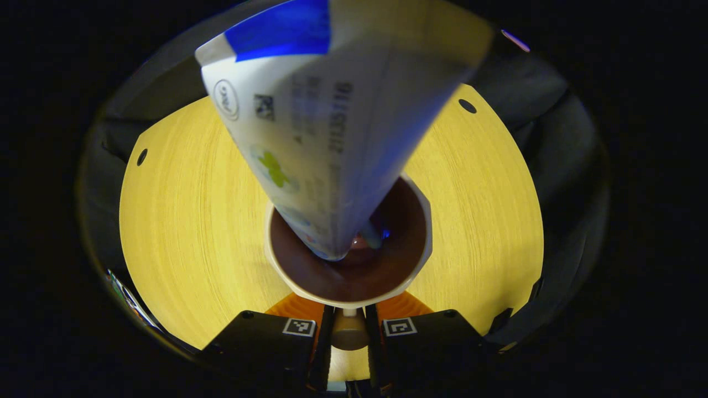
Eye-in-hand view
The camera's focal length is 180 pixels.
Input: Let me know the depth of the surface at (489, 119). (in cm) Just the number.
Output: 29.4
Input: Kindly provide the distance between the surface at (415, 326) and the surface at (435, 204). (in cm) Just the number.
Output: 21.6
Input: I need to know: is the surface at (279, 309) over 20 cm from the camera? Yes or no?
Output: no
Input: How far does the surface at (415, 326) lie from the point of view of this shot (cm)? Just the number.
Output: 5.3
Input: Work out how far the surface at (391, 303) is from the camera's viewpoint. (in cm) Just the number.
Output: 8.0
